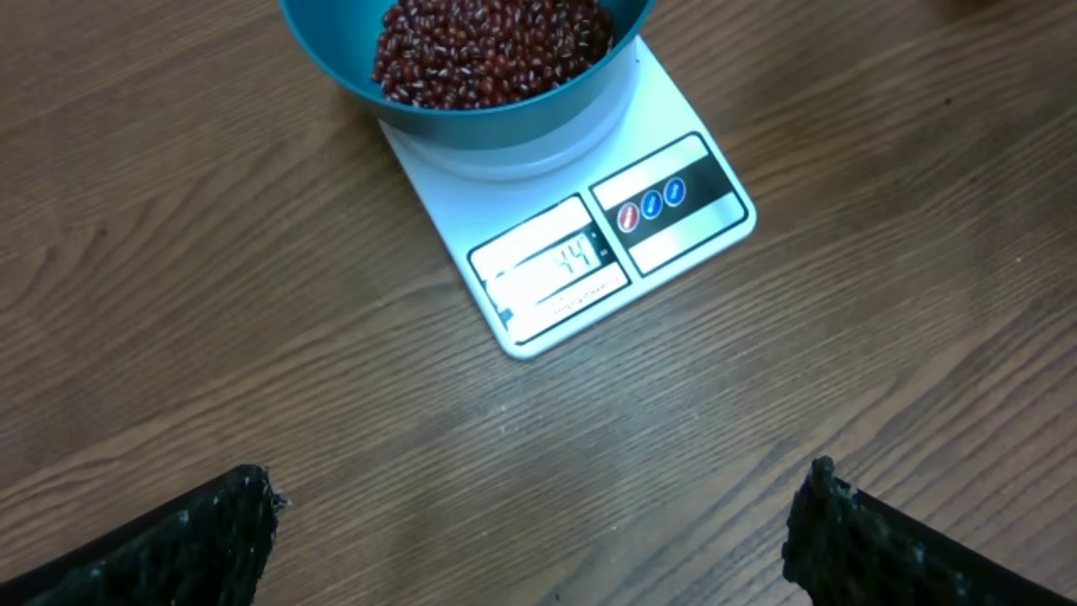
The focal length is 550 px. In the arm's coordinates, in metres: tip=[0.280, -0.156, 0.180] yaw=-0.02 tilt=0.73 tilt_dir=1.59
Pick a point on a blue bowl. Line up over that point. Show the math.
Blue bowl: pixel (334, 26)
Where the gripper would land: (549, 470)
Error right in the picture: about -0.101 m
Error up in the picture: about 0.202 m
Picture right, in the arm's axes = (cos(yaw), sin(yaw)) = (cos(-0.02), sin(-0.02)) = (1.000, -0.020)
Picture up, in the arm's axes = (-sin(yaw), cos(yaw)) = (0.020, 1.000)
Move = error right * picture right + error up * picture up = -0.101 * (1.000, -0.020) + 0.202 * (0.020, 1.000) = (-0.097, 0.204) m
Target = tip + move = (0.280, -0.156) + (-0.097, 0.204) = (0.183, 0.048) m
Length of the move = sqrt((-0.097)^2 + 0.204^2) = 0.226 m
Already lined up (within 0.02 m)? 0.226 >= 0.02, so no
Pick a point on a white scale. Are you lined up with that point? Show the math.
White scale: pixel (578, 216)
Where the gripper would land: (549, 470)
Error right in the picture: about 0.015 m
Error up in the picture: about 0.127 m
Picture right, in the arm's axes = (cos(yaw), sin(yaw)) = (cos(-0.02), sin(-0.02)) = (1.000, -0.020)
Picture up, in the arm's axes = (-sin(yaw), cos(yaw)) = (0.020, 1.000)
Move = error right * picture right + error up * picture up = 0.015 * (1.000, -0.020) + 0.127 * (0.020, 1.000) = (0.018, 0.127) m
Target = tip + move = (0.280, -0.156) + (0.018, 0.127) = (0.298, -0.029) m
Length of the move = sqrt(0.018^2 + 0.127^2) = 0.128 m
Lined up (within 0.02 m)? 0.128 >= 0.02, so no
